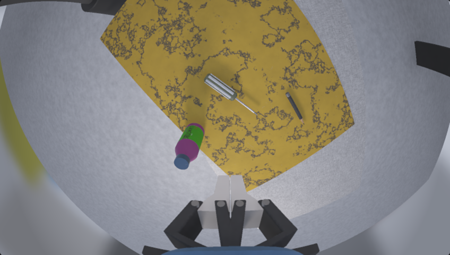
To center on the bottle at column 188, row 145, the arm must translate left.
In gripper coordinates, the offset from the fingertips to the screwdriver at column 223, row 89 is 0 in left, 1 in up and 10 in forward.
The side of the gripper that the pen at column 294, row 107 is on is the right.
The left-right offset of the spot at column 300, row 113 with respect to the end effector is 7 in right.
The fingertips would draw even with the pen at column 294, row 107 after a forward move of 10 in.
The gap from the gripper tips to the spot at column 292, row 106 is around 12 in.
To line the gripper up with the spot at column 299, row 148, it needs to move 8 in right.
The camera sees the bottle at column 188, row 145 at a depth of 12 in.
